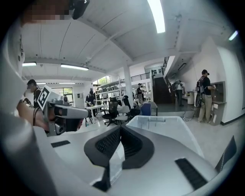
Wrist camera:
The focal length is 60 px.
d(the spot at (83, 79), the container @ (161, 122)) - 5.10 m
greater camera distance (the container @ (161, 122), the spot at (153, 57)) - the spot at (153, 57)
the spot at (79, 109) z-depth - 0.14 m
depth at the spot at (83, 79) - 3.88 m
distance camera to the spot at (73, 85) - 4.33 m
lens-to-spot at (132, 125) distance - 0.50 m
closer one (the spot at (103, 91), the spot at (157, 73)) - the spot at (103, 91)
